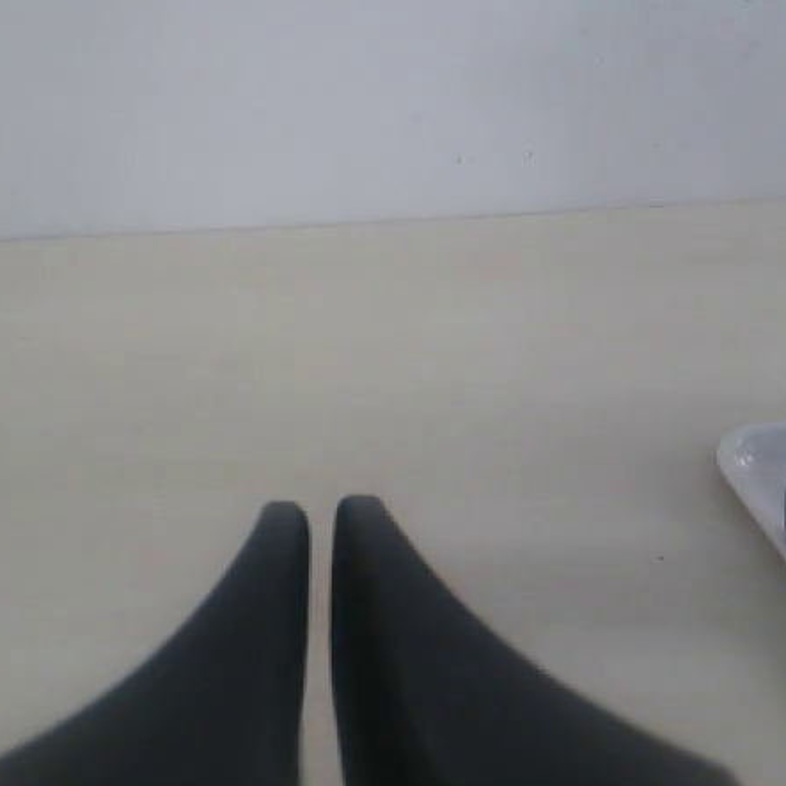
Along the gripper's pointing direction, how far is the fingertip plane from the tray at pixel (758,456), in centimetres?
26.9 cm
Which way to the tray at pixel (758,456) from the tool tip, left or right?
right
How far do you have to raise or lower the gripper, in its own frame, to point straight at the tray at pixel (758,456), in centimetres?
down by 11.0 cm
